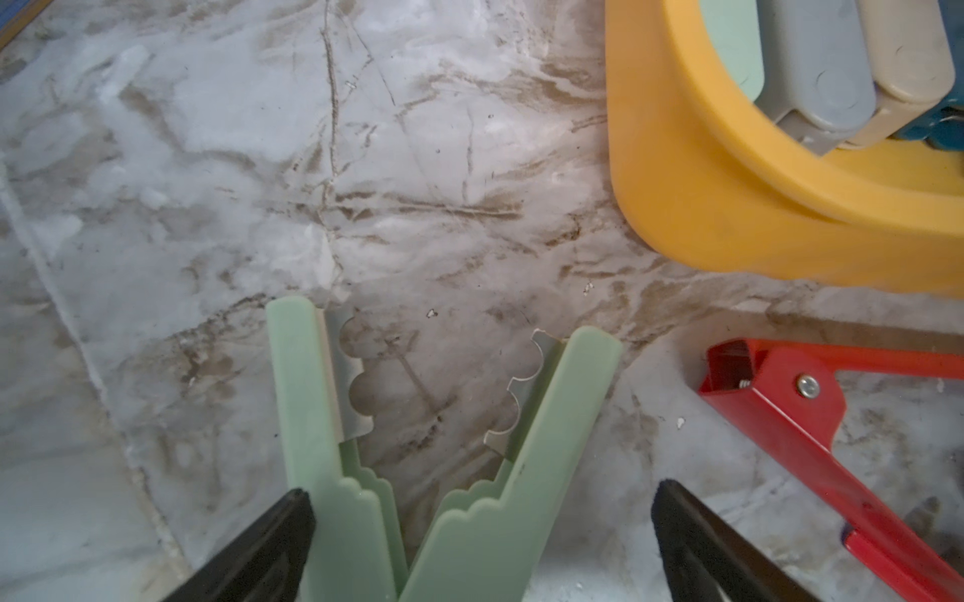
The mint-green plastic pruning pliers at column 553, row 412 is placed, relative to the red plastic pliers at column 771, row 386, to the left in this shot.
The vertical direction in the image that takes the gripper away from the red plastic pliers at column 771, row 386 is down.
